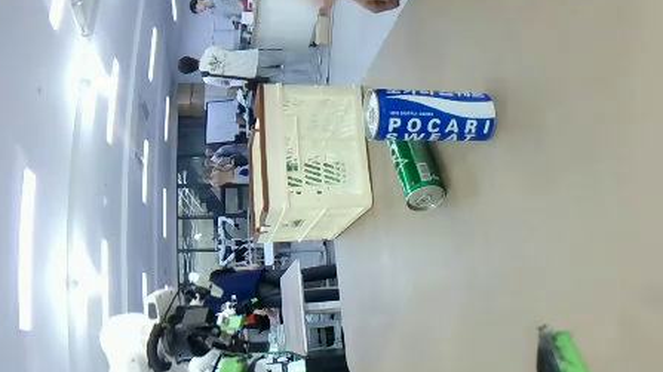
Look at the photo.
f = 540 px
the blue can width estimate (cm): 4.7
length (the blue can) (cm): 13.5
